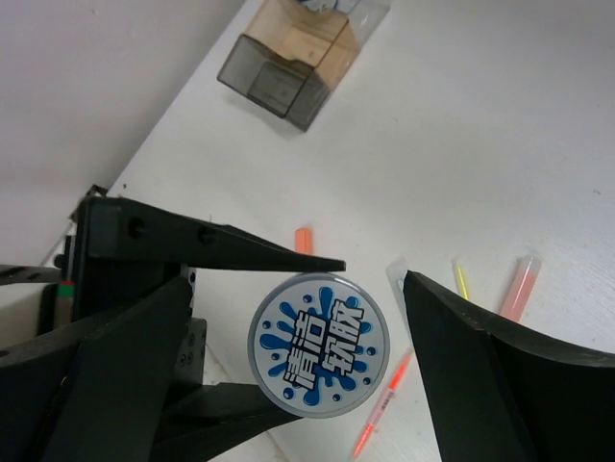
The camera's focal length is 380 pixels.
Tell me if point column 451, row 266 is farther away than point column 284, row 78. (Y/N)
N.

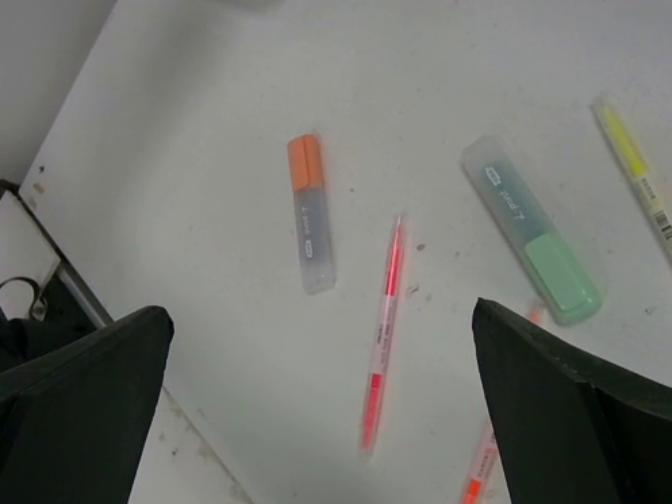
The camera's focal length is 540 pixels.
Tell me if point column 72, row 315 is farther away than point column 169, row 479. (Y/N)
Y.

